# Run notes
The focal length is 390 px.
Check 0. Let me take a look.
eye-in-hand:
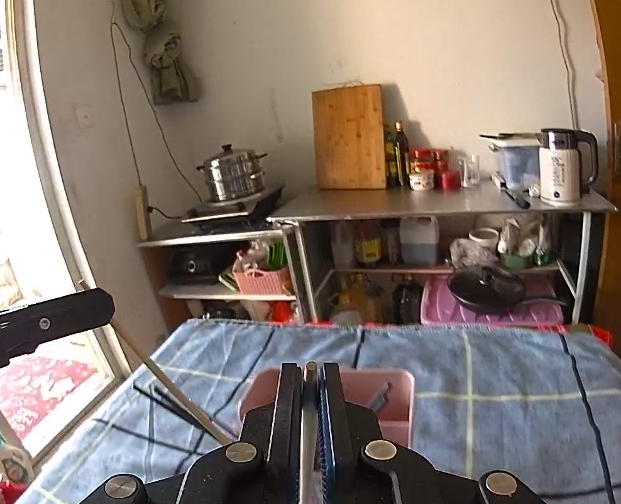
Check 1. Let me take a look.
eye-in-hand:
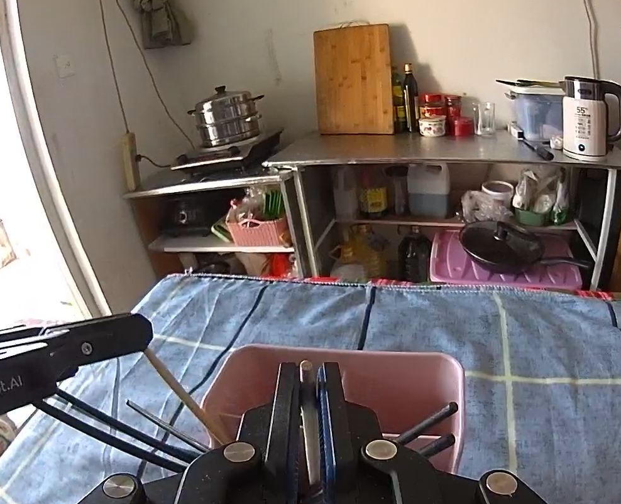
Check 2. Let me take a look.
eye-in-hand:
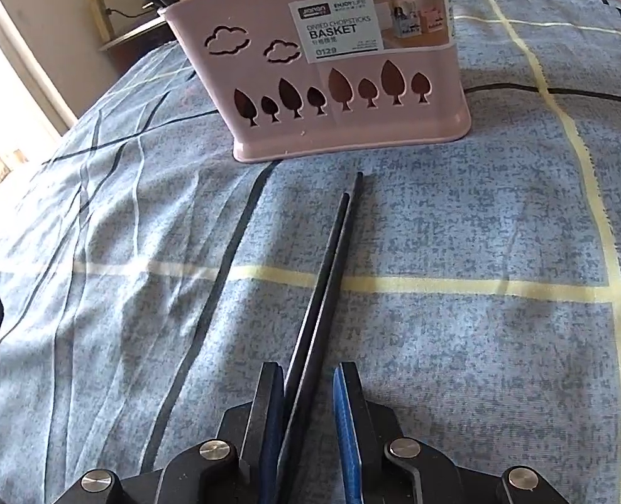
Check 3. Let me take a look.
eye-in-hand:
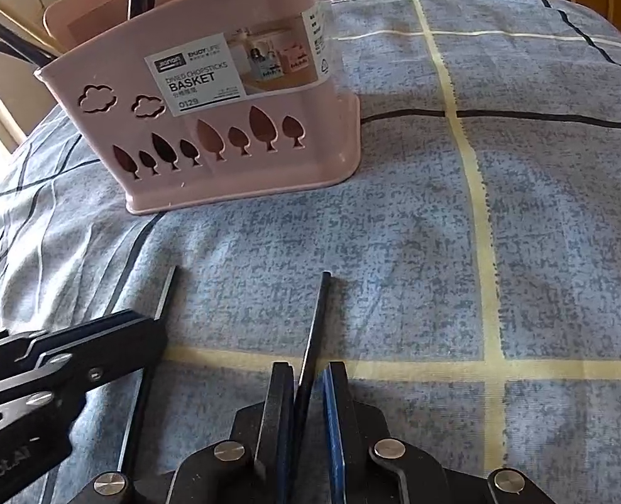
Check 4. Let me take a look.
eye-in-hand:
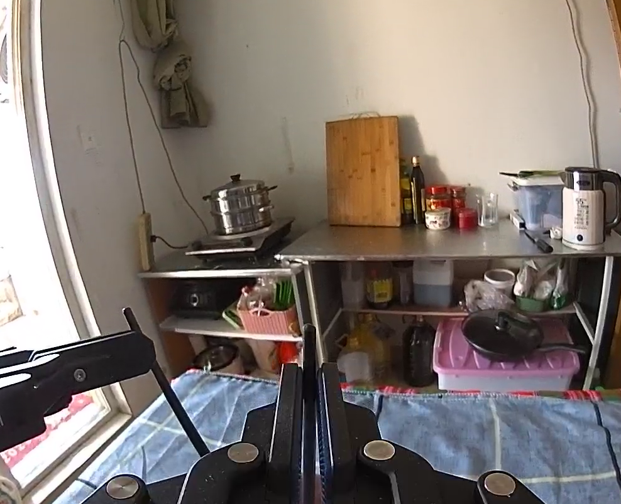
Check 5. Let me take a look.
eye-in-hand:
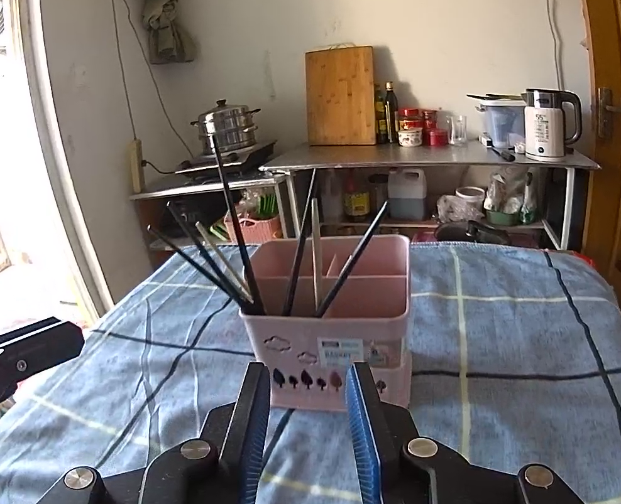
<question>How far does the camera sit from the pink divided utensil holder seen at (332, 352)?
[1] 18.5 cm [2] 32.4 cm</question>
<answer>[2] 32.4 cm</answer>
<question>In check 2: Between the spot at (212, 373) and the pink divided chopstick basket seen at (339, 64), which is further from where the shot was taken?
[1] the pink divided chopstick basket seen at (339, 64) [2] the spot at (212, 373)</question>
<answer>[1] the pink divided chopstick basket seen at (339, 64)</answer>
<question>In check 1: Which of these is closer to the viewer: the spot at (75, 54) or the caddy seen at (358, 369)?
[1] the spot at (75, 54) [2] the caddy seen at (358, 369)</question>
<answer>[2] the caddy seen at (358, 369)</answer>
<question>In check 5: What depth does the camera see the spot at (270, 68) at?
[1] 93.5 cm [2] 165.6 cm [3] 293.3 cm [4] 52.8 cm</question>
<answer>[2] 165.6 cm</answer>
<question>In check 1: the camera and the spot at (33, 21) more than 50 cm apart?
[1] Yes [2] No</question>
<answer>[1] Yes</answer>
